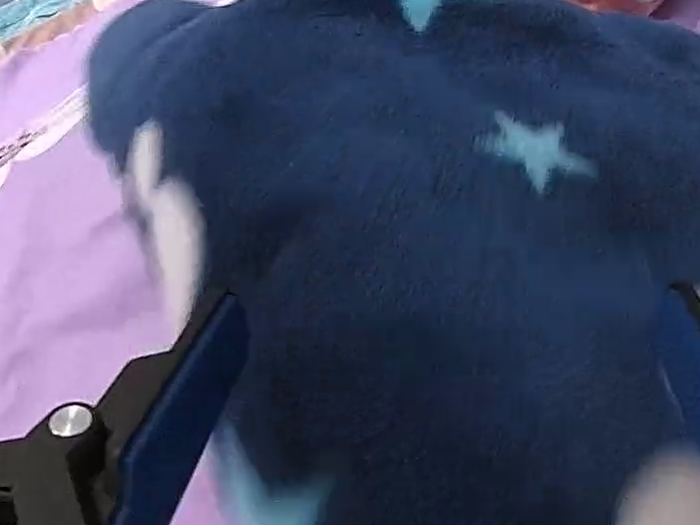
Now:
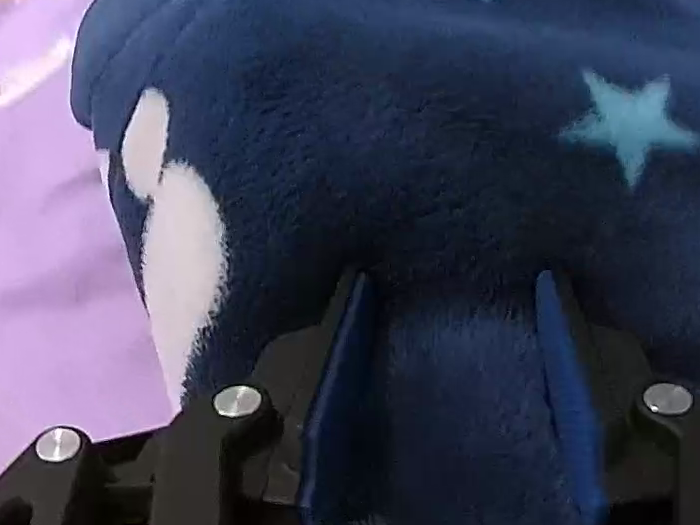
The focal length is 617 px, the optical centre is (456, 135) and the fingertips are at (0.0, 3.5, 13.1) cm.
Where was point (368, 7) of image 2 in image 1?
[313, 49]
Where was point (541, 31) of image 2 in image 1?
[466, 67]
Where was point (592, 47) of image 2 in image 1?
[509, 82]
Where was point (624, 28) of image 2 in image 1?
[541, 61]
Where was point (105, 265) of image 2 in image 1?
[137, 289]
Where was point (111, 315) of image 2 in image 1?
[144, 331]
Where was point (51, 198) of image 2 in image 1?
[93, 234]
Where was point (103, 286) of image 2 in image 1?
[136, 308]
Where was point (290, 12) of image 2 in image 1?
[246, 56]
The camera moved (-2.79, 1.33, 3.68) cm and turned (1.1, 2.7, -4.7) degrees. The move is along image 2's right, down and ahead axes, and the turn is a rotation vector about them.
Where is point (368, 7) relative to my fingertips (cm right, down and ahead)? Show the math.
In image 1: (313, 49)
Lens distortion: small
With the camera's turn undone = (313, 49) rotated by (-1.1, -2.7, 4.7) degrees = (290, 47)
Shift in x = 290 - 368 = -78 px
Pixels from centre = 290 - 456 = -166 px
Depth = (focal length * move right - pixels from centre * move ahead) / shift = (617 * (-2.79) - (-166) * 3.68) / (-78) = (-1721.43 - (-610.88)) / (-78) = -1110.55 / (-78) = 14.2 cm
Right of the camera = (x - centre x) * depth / focal length = (368 - 456) * 14.2 / 617 = -2.0 cm
Down from the camera = (y - centre y) * depth / focal length = (7 - 135) * 14.2 / 617 = -2.9 cm
Offset = (right, down, depth) - fingertips = (-2.0, -2.9, 14.2) - (0.0, 3.5, 13.1) = (-2.0, -6.4, 1.1) cm
Would the fingertips close on that exact spot? no
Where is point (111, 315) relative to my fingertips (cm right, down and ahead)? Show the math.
In image 1: (144, 331)
Lens distortion: too large to triangulate
Depth ≈ 19.5 cm
Right of the camera ≈ -12.7 cm
Down from the camera ≈ 6.6 cm
Offset = (right, down, depth) - fingertips = (-12.7, 6.6, 19.5) - (0.0, 3.5, 13.1) = (-12.7, 3.1, 6.4) cm
Would the fingertips close on that exact spot? no
